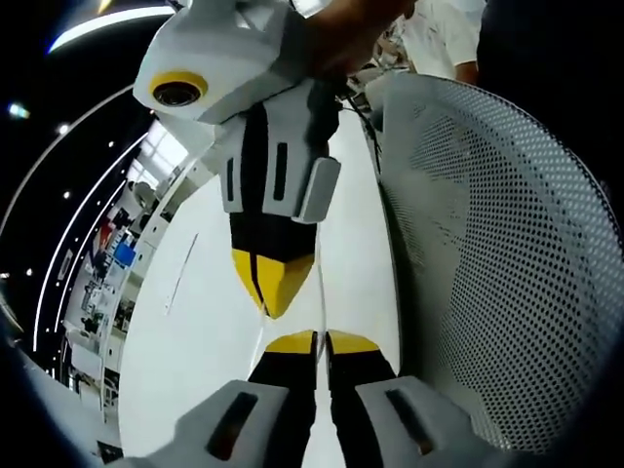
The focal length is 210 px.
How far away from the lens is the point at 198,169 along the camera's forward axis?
2773mm

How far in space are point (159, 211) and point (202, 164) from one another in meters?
1.119

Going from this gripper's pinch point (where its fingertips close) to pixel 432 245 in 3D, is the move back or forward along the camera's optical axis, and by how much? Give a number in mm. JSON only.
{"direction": "forward", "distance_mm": 50}

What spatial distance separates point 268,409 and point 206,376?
1.099 ft

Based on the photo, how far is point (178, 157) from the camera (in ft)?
13.495

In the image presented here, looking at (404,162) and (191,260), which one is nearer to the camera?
(404,162)

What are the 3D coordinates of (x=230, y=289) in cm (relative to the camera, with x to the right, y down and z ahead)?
(-16.1, 9.9, 35.0)

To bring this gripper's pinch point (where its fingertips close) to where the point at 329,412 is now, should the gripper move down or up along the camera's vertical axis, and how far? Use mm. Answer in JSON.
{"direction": "down", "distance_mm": 131}

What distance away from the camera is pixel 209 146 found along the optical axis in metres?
3.325

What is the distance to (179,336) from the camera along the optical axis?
35.4 cm

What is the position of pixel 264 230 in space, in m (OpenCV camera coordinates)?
(-0.028, -0.003, 0.106)

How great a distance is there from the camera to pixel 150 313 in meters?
0.528

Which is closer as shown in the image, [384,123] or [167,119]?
[384,123]

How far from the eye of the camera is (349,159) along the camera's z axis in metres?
0.390

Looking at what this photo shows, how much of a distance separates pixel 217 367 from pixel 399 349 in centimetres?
27.7

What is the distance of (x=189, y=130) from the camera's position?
3.291m

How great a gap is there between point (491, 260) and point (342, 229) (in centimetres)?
21.2

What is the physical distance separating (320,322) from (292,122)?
20.9 centimetres

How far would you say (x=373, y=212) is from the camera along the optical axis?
0.281 m

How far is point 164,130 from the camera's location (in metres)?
3.552

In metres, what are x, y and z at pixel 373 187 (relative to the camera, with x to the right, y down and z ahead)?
(0.088, -0.074, 0.308)

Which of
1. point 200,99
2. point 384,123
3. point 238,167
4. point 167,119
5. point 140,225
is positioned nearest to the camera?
point 200,99

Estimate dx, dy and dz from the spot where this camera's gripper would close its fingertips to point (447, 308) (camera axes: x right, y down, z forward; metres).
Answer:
(0.114, 0.012, 0.020)

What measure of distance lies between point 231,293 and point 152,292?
23.51 inches

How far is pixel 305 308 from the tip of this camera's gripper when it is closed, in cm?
13.1

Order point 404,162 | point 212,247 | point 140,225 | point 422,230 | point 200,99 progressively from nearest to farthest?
point 200,99
point 422,230
point 404,162
point 212,247
point 140,225

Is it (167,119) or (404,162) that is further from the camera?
(167,119)
